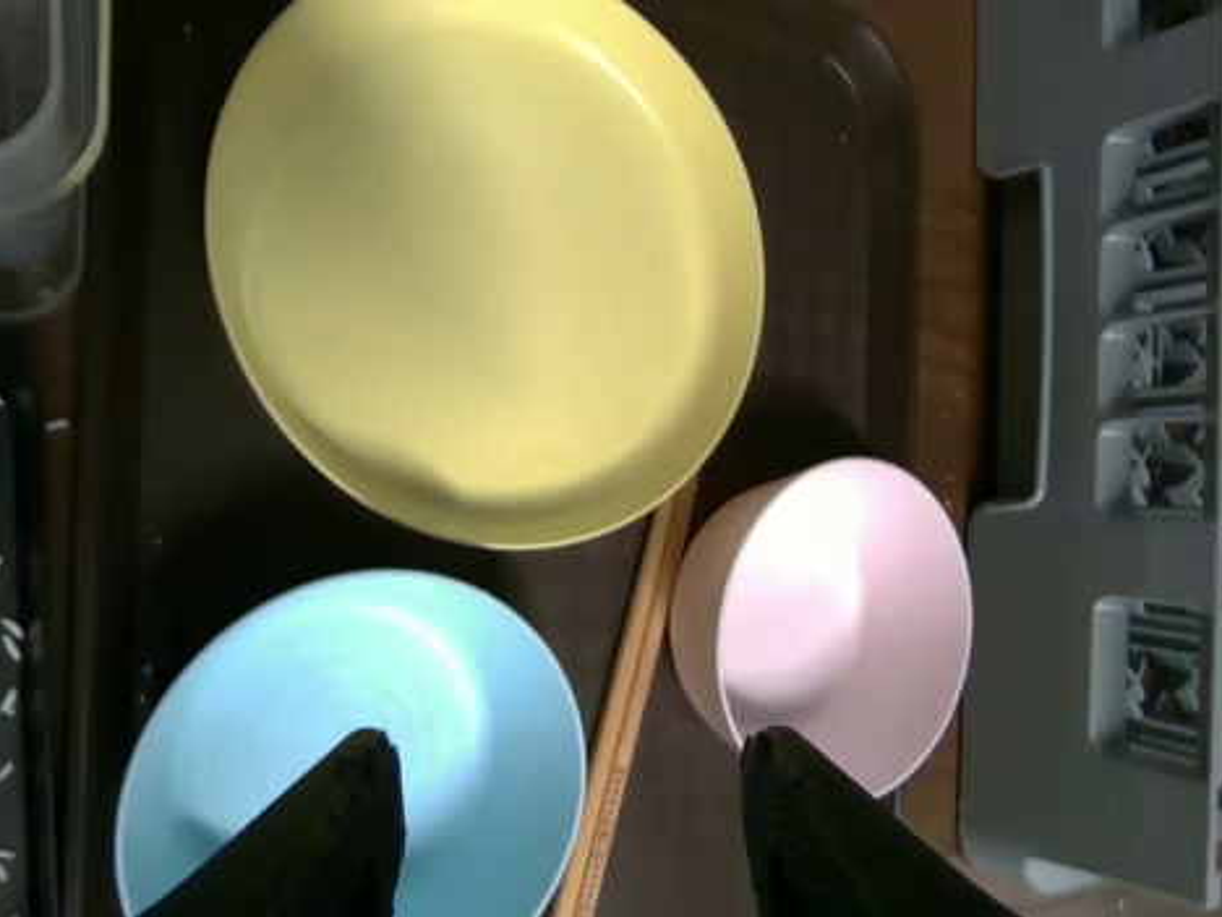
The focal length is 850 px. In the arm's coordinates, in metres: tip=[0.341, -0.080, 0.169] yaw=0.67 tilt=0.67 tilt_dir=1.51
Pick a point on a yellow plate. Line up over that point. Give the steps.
Yellow plate: at (486, 233)
Spot straight below the gripper: (298, 606)
Gap right in the picture: about 0.061 m
Gap up in the picture: about 0.116 m
Picture right, in the arm's axes = (cos(yaw), sin(yaw)) = (cos(0.67), sin(0.67)) = (0.784, 0.621)
Picture up, in the arm's axes = (-sin(yaw), cos(yaw)) = (-0.621, 0.784)
Move = gap right * picture right + gap up * picture up = 0.061 * (0.784, 0.621) + 0.116 * (-0.621, 0.784) = (-0.024, 0.129) m
Goal = tip + move = (0.341, -0.080) + (-0.024, 0.129) = (0.317, 0.049) m
Distance to move = sqrt((-0.024)^2 + 0.129^2) = 0.131 m
Lined up before the move (within 0.02 m)? 0.131 >= 0.02, so no
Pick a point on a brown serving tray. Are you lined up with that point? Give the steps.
Brown serving tray: at (212, 521)
Spot straight below the gripper: (298, 606)
Gap right in the picture: about -0.020 m
Gap up in the picture: about 0.022 m
Picture right, in the arm's axes = (cos(yaw), sin(yaw)) = (cos(0.67), sin(0.67)) = (0.784, 0.621)
Picture up, in the arm's axes = (-sin(yaw), cos(yaw)) = (-0.621, 0.784)
Move = gap right * picture right + gap up * picture up = -0.020 * (0.784, 0.621) + 0.022 * (-0.621, 0.784) = (-0.029, 0.005) m
Goal = tip + move = (0.341, -0.080) + (-0.029, 0.005) = (0.312, -0.075) m
Distance to move = sqrt((-0.029)^2 + 0.005^2) = 0.029 m
Lined up (within 0.02 m)? 0.029 >= 0.02, so no
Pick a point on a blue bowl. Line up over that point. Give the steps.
Blue bowl: at (387, 651)
Spot straight below the gripper: (298, 606)
Gap right in the picture: about 0.031 m
Gap up in the picture: about -0.018 m
Picture right, in the arm's axes = (cos(yaw), sin(yaw)) = (cos(0.67), sin(0.67)) = (0.784, 0.621)
Picture up, in the arm's axes = (-sin(yaw), cos(yaw)) = (-0.621, 0.784)
Move = gap right * picture right + gap up * picture up = 0.031 * (0.784, 0.621) + (-0.018) * (-0.621, 0.784) = (0.035, 0.005) m
Goal = tip + move = (0.341, -0.080) + (0.035, 0.005) = (0.376, -0.075) m
Distance to move = sqrt(0.035^2 + 0.005^2) = 0.035 m
Lined up before the move (within 0.02 m)? 0.035 >= 0.02, so no
